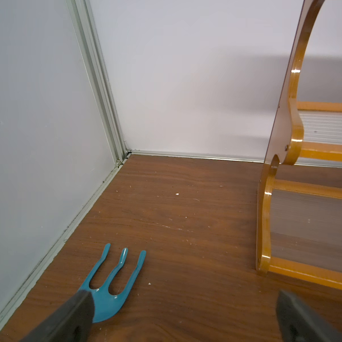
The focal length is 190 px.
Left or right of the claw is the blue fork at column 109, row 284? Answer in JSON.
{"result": "left"}
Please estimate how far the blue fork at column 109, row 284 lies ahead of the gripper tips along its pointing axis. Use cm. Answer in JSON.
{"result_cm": 11.0}
